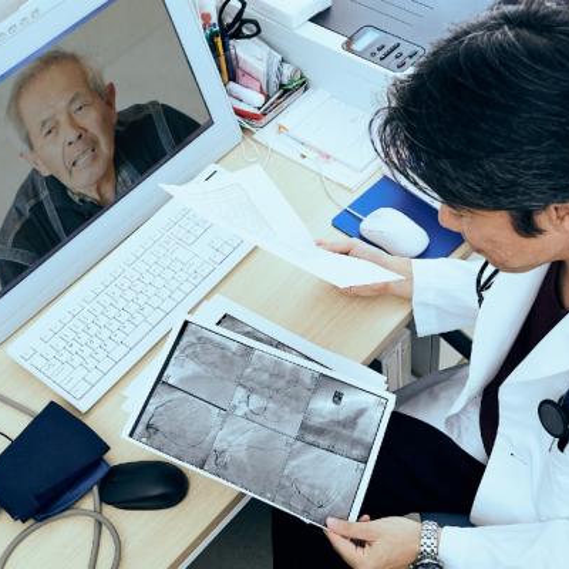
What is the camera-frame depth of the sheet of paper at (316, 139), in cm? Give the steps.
Edge pixels: (279, 114), (380, 166)
Actual span parallel to the image plane ≈ 20.0 cm
Apparent span = √((380 − 279)² + (166 − 114)²) = 114 px
Focal length ≈ 860 px
Depth = focal length × actual span ÷ apparent span = 860 × 20.0 ÷ 114 = 150.9 cm
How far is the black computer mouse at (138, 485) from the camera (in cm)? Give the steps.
Edge pixels: (98, 485), (189, 485)
Actual span parallel to the image plane ≈ 12.0 cm
Apparent span = 189 − 98 = 91 px
Depth = focal length × actual span ÷ apparent span = 860 × 12.0 ÷ 91 = 113.4 cm
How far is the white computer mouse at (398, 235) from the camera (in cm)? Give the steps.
Edge pixels: (362, 218), (424, 251)
Actual span parallel to the image plane ≈ 11.1 cm
Apparent span = √((424 − 362)² + (251 − 218)²) = 70 px
Depth = focal length × actual span ÷ apparent span = 860 × 11.1 ÷ 70 = 136.4 cm
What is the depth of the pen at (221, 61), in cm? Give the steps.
Edge pixels: (216, 32), (226, 84)
Actual span parallel to the image plane ≈ 9.2 cm
Apparent span = √((226 − 216)² + (84 − 32)²) = 53 px
Depth = focal length × actual span ÷ apparent span = 860 × 9.2 ÷ 53 = 149.3 cm
